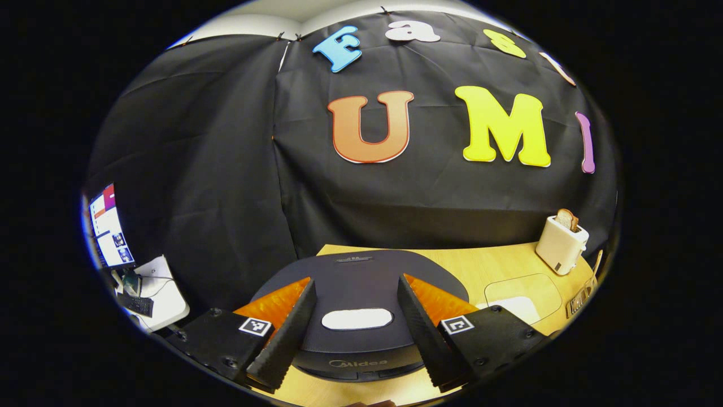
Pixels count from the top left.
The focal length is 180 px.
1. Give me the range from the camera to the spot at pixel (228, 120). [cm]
roughly 50.8 cm
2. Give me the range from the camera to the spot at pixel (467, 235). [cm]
roughly 54.3 cm
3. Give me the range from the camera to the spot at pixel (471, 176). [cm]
roughly 46.7 cm
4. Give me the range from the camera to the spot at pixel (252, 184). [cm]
roughly 63.5 cm
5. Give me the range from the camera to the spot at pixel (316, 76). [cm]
roughly 57.7 cm
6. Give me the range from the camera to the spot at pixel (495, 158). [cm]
roughly 41.4 cm
